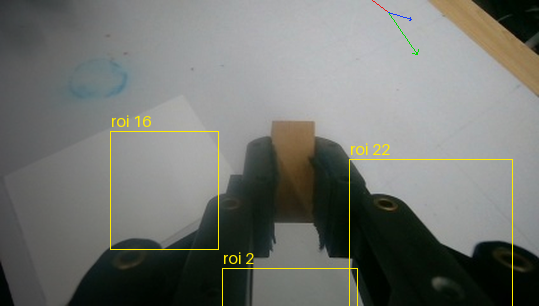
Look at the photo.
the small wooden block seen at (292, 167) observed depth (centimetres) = 9.7
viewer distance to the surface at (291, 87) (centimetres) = 26.9
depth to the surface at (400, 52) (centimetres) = 30.6
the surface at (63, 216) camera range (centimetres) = 19.9
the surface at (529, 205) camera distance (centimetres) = 24.5
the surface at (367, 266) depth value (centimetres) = 6.8
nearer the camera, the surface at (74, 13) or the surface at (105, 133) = surface at (105, 133)
